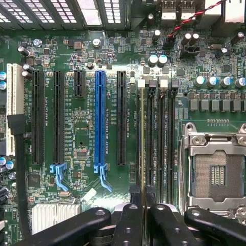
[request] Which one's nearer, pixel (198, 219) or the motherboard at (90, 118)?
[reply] pixel (198, 219)
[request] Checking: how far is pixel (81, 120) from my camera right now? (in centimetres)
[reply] 20.2 cm
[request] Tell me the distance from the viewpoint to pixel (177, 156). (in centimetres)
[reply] 19.7 cm
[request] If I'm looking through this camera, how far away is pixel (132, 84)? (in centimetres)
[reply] 19.9 cm
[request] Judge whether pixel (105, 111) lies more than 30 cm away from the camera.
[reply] nope
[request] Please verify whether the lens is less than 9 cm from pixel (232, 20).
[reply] nope
